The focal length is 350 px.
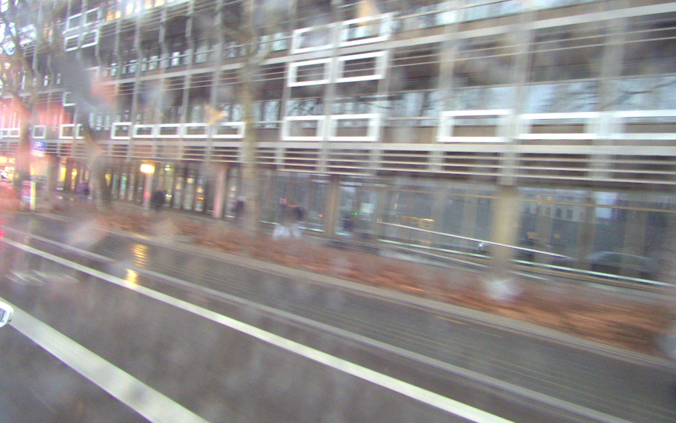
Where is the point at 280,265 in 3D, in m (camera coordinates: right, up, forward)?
(-1.53, -1.11, 9.01)

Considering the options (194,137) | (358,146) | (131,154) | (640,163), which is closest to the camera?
(640,163)

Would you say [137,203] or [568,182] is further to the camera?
[137,203]

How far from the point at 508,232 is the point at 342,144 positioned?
7.43m

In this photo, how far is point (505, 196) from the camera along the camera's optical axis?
42.5ft

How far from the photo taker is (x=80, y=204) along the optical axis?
17.8 m

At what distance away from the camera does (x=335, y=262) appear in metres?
8.97

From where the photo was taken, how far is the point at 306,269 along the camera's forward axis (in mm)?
8695

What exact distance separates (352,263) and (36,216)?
1421 centimetres

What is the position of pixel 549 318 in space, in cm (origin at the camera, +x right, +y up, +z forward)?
(374, -166, 620)

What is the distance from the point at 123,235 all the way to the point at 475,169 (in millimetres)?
12610

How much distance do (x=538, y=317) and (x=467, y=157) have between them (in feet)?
24.5

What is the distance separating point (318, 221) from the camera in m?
26.9

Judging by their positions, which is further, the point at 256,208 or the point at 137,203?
the point at 137,203

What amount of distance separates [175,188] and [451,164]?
22.2 metres

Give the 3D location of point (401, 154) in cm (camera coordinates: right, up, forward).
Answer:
(251, 258, 1403)

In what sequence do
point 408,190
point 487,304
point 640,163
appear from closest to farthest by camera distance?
point 487,304, point 640,163, point 408,190

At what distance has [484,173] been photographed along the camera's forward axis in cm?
1225

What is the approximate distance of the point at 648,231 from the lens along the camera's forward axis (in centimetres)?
2079

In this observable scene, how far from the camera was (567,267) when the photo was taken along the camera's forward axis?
12.0 m

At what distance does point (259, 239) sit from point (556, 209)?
1017 centimetres

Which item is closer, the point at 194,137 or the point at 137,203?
the point at 194,137

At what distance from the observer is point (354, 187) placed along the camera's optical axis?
16.0 meters
